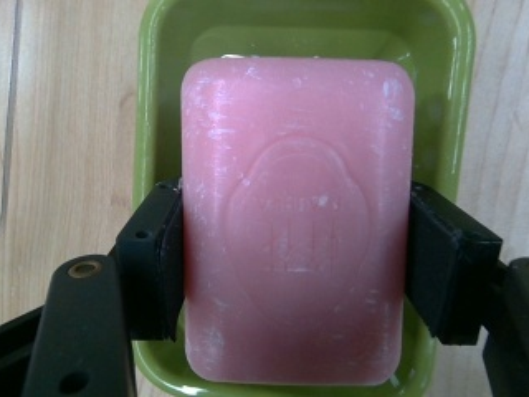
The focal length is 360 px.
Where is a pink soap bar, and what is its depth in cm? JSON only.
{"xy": [298, 124], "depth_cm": 7.2}
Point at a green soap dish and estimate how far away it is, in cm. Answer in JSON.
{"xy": [414, 33], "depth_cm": 10.1}
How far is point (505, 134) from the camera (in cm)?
12.5
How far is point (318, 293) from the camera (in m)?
0.08
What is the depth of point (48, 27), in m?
0.14
